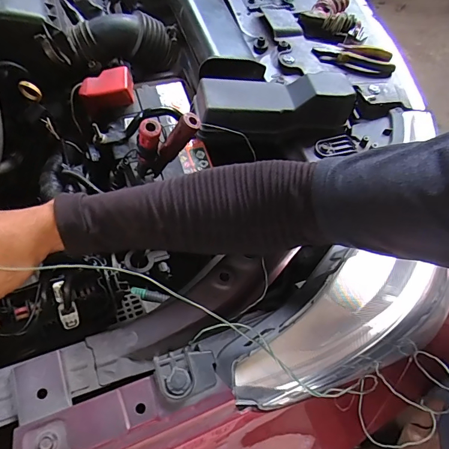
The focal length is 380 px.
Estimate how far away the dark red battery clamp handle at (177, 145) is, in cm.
43.6
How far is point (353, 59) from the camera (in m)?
0.65
